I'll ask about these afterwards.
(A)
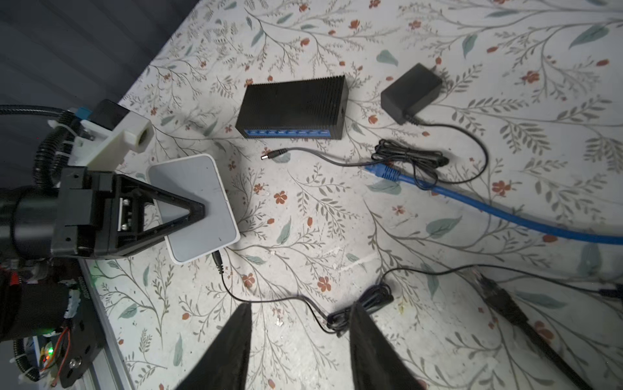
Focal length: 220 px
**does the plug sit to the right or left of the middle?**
right

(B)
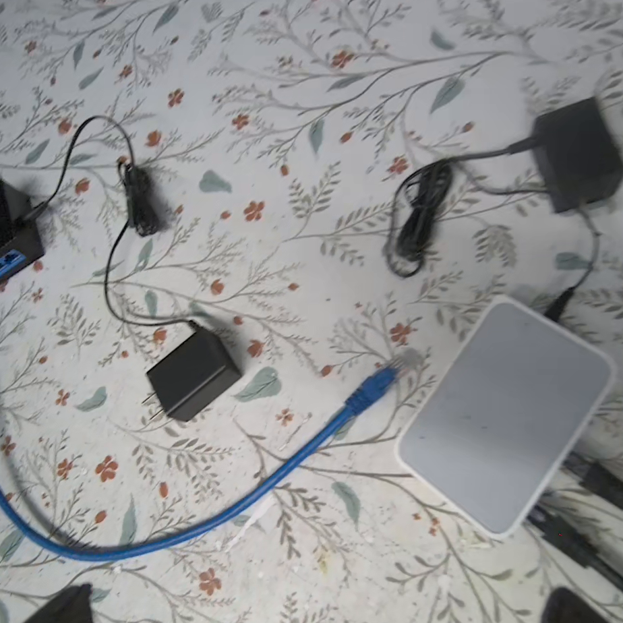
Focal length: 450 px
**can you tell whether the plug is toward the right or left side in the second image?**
left

